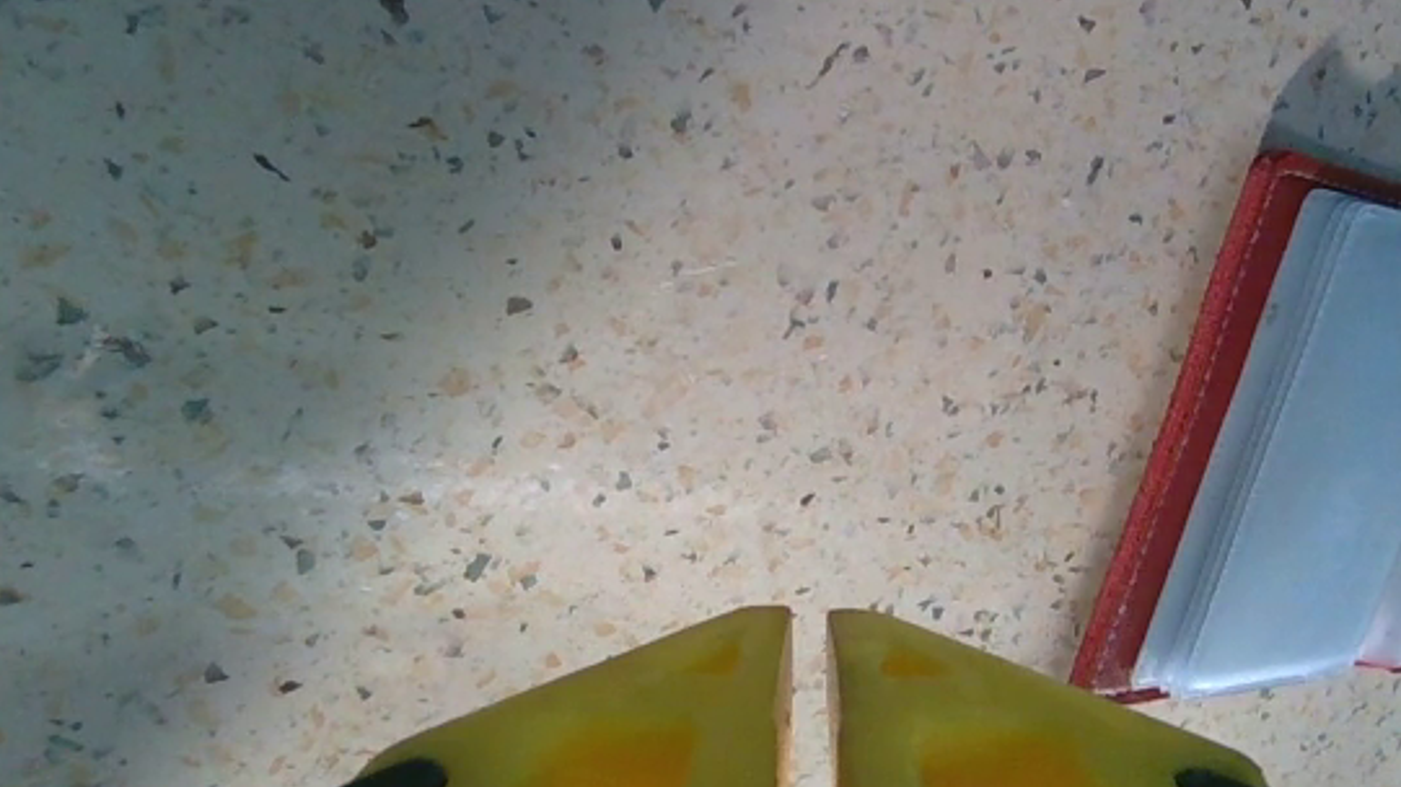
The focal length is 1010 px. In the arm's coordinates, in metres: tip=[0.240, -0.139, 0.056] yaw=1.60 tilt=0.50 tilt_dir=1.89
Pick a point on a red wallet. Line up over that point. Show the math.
Red wallet: pixel (1280, 182)
Where the gripper would land: (644, 448)
Gap right in the picture ≈ 0.104 m
Gap up in the picture ≈ 0.026 m
Picture right, in the arm's axes = (cos(yaw), sin(yaw)) = (cos(1.60), sin(1.60)) = (-0.029, 1.000)
Picture up, in the arm's axes = (-sin(yaw), cos(yaw)) = (-1.000, -0.029)
Move = gap right × picture right + gap up × picture up = 0.104 × (-0.029, 1.000) + 0.026 × (-1.000, -0.029) = (-0.029, 0.103) m
Goal = tip + move = (0.240, -0.139) + (-0.029, 0.103) = (0.211, -0.036) m
Length of the move = √((-0.029)² + 0.103²) = 0.107 m
Lined up before moving (within 0.02 m)? 0.107 ≥ 0.02, so no
